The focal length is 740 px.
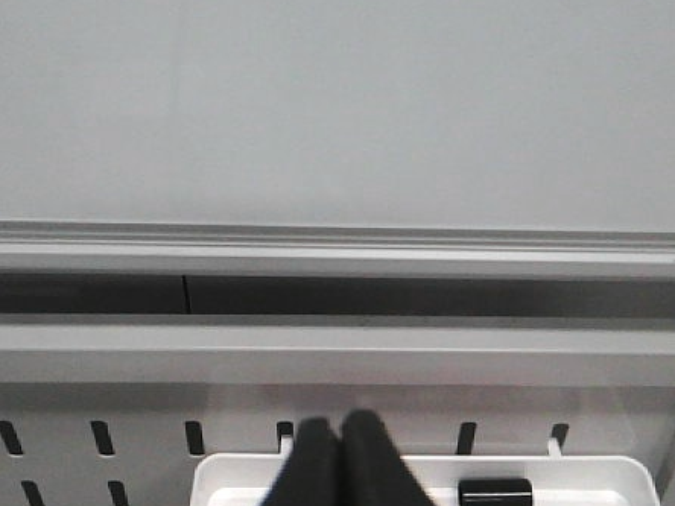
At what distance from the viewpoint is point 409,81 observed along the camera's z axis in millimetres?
250

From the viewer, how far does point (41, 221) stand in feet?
0.90

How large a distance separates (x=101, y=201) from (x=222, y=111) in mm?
58

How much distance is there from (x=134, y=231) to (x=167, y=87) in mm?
59

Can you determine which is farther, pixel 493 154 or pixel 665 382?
pixel 665 382

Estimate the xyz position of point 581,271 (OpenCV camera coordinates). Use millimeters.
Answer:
(95, 7, 289)

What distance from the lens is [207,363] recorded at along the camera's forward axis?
29.8 cm

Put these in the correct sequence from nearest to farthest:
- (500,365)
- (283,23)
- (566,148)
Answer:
(283,23) < (566,148) < (500,365)

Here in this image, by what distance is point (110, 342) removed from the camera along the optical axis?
29.5cm

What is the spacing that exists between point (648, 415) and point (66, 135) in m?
0.28

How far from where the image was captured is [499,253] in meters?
0.28

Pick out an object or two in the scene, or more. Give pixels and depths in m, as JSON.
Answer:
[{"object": "black cap", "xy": [496, 496], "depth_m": 0.336}, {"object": "white tray", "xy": [613, 479], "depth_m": 0.340}]

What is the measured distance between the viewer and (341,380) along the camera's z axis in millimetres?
311

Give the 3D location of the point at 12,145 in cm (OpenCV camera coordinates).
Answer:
(-11.0, -3.7, 25.6)

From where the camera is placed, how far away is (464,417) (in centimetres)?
34.9

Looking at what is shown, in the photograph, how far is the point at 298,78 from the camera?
247mm

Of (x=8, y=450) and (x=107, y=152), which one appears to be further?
(x=8, y=450)
